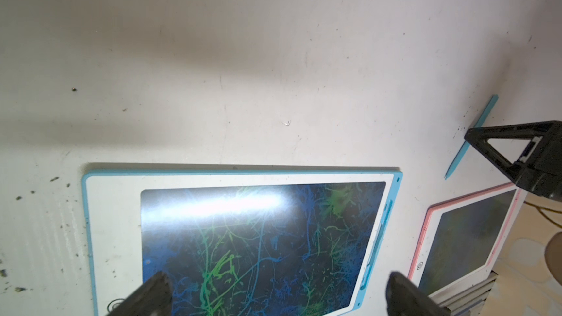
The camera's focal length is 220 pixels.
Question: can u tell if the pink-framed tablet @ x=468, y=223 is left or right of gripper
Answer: Right.

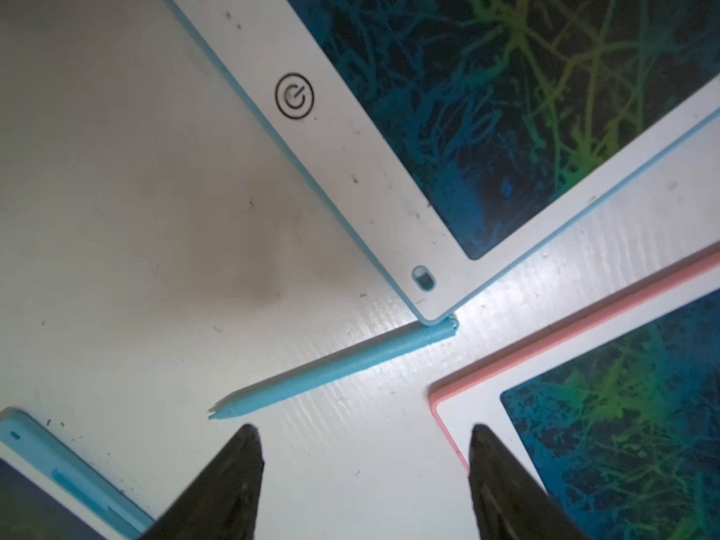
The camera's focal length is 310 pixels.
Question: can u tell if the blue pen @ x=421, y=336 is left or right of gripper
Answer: Right.

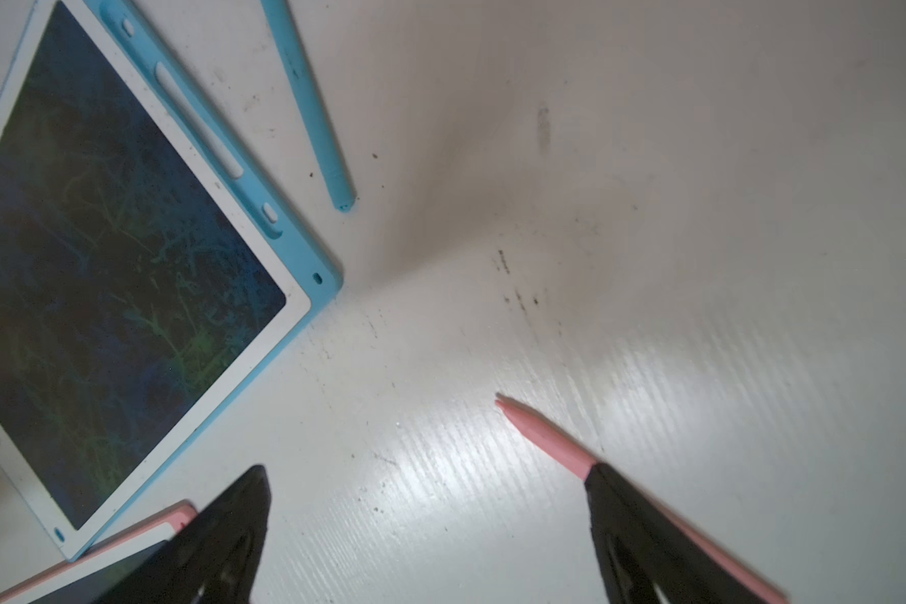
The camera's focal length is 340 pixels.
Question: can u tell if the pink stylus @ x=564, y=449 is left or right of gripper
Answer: Right.

